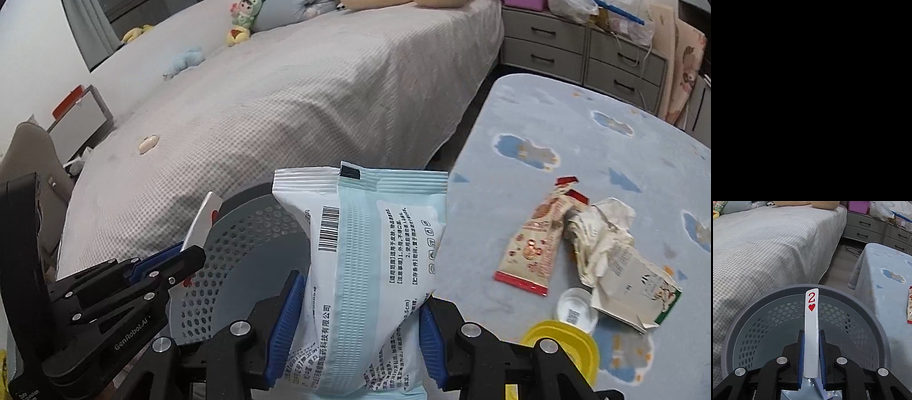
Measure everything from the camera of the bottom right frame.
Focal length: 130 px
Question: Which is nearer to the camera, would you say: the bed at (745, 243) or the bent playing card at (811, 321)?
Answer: the bent playing card

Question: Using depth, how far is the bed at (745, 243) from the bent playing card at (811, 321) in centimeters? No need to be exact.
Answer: around 30 cm

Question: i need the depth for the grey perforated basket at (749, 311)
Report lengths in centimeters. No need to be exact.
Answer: around 23 cm

